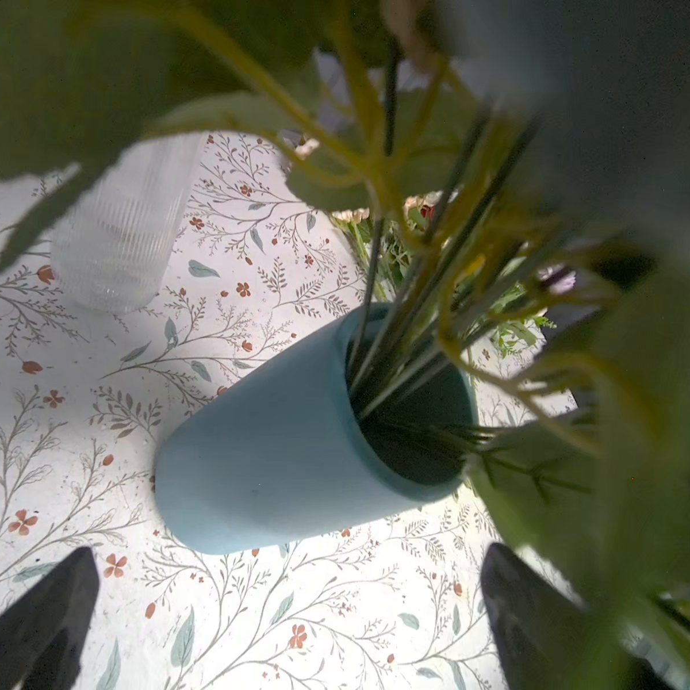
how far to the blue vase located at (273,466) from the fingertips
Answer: approximately 0.064 m
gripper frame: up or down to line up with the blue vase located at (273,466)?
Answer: down
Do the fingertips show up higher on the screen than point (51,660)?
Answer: yes
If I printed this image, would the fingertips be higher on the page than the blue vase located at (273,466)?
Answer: no
